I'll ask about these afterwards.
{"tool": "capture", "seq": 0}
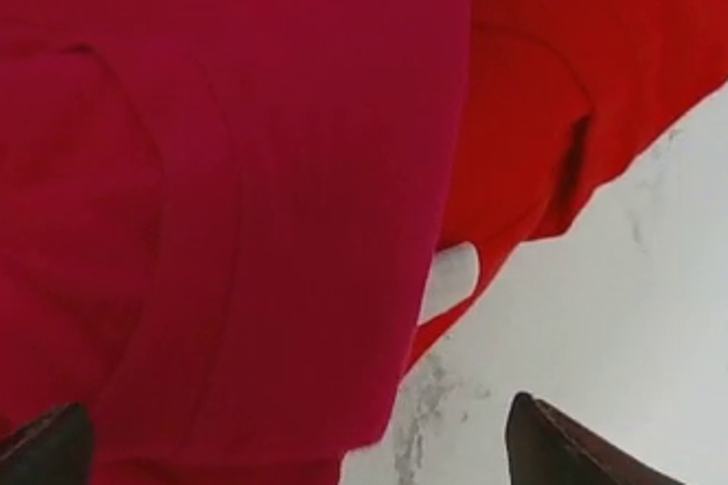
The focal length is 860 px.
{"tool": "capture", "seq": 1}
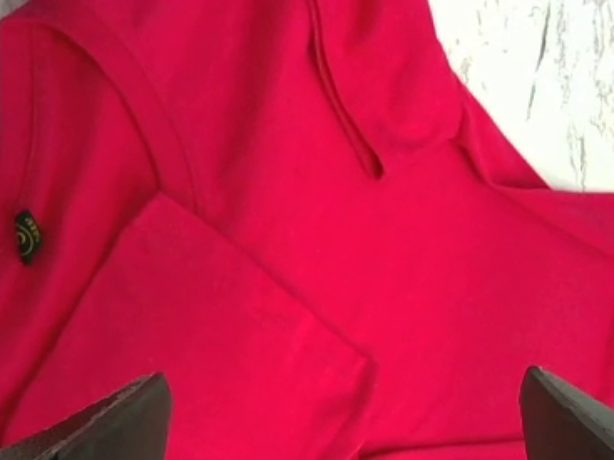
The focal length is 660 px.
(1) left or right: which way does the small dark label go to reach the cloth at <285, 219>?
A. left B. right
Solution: B.
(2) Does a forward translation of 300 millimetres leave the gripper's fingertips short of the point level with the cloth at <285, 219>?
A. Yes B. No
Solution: B.
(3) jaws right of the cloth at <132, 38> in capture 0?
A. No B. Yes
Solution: B.
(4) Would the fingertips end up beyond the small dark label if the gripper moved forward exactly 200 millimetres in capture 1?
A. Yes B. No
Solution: A.
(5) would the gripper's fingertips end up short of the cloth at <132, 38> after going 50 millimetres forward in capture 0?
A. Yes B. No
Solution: A.
